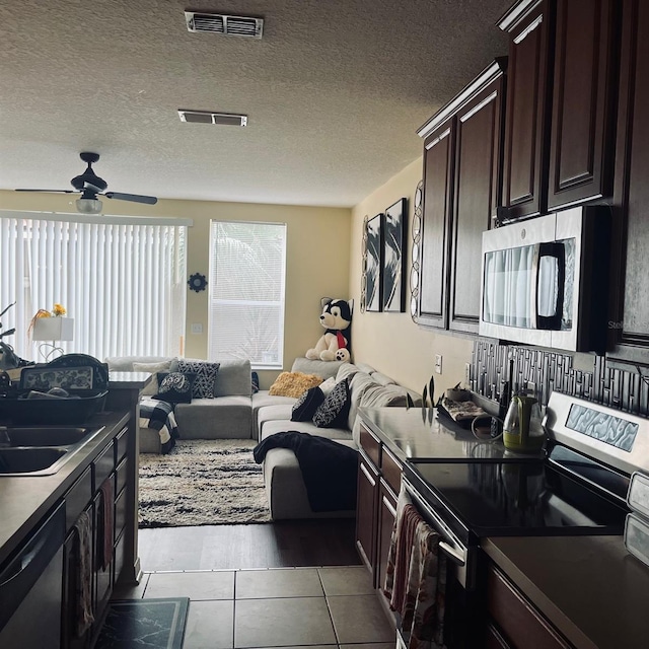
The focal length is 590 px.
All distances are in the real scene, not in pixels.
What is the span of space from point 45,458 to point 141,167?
3405mm

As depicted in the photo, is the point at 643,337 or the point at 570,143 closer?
the point at 643,337

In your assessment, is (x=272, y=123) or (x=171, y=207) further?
(x=171, y=207)

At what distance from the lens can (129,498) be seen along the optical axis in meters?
2.91

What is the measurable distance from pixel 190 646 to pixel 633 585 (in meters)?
1.92

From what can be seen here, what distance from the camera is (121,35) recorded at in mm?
2408

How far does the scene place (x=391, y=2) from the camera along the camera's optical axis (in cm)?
210

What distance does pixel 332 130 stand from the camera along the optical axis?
3695 millimetres

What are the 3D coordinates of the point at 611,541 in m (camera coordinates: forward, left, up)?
(1.42, -0.69, -0.52)

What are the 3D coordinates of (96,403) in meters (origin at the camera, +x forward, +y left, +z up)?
(2.58, 0.99, -0.34)

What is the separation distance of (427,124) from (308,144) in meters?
1.34

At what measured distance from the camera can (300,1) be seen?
2.10 m

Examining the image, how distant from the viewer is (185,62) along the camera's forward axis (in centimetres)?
268

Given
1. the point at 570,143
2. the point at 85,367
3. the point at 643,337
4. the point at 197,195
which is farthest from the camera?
the point at 197,195

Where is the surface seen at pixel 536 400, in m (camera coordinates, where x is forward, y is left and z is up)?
(2.23, -0.80, -0.28)

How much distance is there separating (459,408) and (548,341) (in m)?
1.31

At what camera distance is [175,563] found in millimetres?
3219

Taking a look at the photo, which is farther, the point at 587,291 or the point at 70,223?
the point at 70,223

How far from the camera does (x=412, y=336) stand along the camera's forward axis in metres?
4.45

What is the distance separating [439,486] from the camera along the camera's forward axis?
1.82m

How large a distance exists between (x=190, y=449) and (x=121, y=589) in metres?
2.58

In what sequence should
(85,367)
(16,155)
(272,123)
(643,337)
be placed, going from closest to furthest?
1. (643,337)
2. (85,367)
3. (272,123)
4. (16,155)

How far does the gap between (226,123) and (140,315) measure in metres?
3.66
